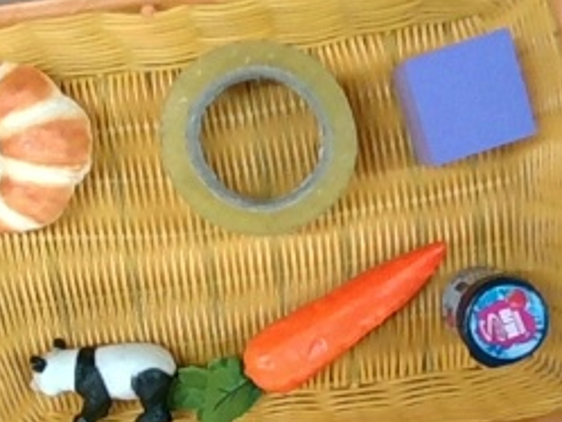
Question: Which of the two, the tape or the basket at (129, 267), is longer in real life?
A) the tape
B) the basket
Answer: B) the basket

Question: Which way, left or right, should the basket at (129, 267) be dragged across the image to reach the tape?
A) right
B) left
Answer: A) right

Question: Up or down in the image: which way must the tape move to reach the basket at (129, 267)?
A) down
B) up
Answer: A) down

